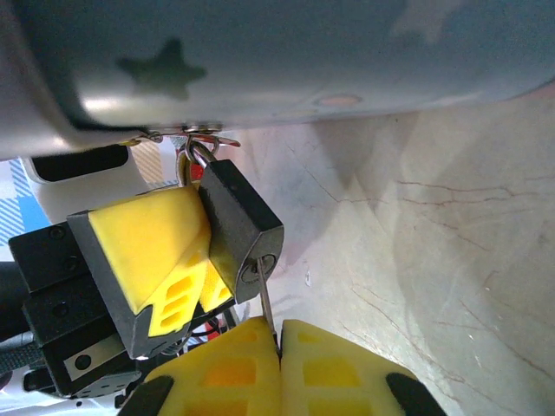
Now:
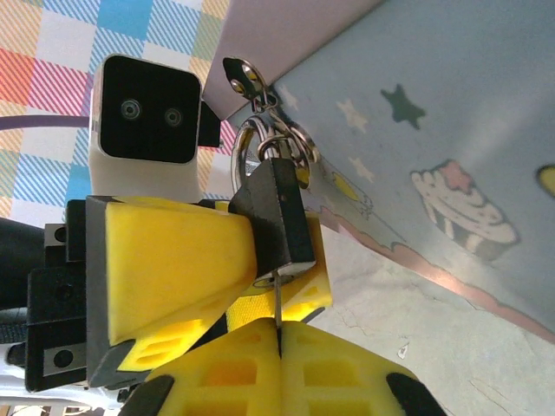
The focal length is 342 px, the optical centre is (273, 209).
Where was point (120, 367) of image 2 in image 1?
moved
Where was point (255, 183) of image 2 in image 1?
moved
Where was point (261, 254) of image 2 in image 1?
moved
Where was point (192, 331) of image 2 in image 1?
moved
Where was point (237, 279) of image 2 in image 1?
moved
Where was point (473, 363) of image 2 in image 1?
[349, 267]
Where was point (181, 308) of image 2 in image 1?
moved
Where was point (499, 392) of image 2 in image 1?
[372, 290]
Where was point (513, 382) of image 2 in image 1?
[378, 274]
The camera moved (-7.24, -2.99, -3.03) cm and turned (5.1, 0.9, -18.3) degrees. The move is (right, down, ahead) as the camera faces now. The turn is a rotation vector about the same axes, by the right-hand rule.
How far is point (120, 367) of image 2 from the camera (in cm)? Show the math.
Same point in image 1: it moved, so can't triangulate
Depth: about 9.2 cm
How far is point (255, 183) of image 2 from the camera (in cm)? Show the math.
Same point in image 1: it moved, so can't triangulate
Depth: about 8.6 cm
